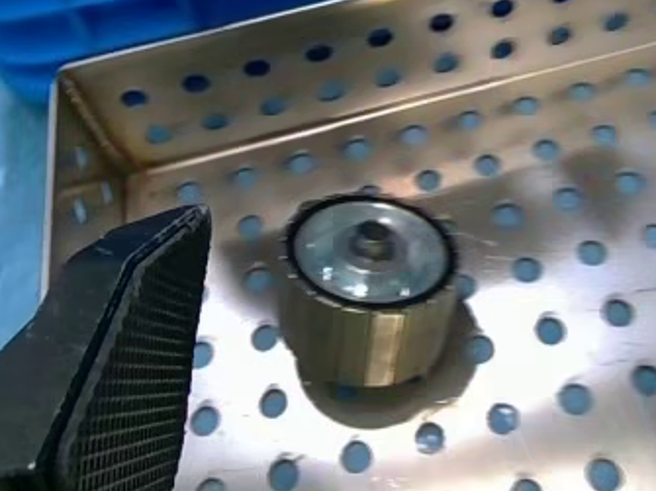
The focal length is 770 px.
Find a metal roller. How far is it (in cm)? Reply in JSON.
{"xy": [371, 294], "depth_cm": 13.9}
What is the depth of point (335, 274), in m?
0.14
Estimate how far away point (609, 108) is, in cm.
19.1
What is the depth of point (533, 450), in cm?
14.7
